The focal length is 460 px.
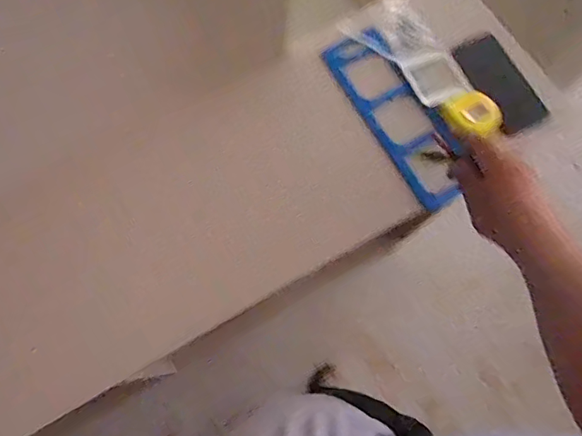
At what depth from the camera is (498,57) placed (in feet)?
2.413

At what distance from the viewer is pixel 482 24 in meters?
0.794

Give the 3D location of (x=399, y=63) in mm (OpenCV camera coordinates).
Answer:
(166, -239, 726)

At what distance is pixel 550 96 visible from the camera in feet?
2.610

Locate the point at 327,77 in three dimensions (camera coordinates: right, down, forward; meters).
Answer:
(0.056, -0.218, 0.721)

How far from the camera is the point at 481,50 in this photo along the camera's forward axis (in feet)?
2.460

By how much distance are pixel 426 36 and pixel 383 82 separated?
10.0 cm

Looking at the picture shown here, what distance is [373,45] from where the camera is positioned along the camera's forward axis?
28.33 inches

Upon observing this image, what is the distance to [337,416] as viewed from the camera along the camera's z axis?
41.4 centimetres

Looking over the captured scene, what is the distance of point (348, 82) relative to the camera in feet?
2.320

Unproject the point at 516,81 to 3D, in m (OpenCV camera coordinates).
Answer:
(0.342, -0.209, 0.731)

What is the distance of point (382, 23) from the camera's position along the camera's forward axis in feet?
2.447

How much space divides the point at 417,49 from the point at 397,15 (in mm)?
63

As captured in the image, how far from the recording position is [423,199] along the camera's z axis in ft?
2.235
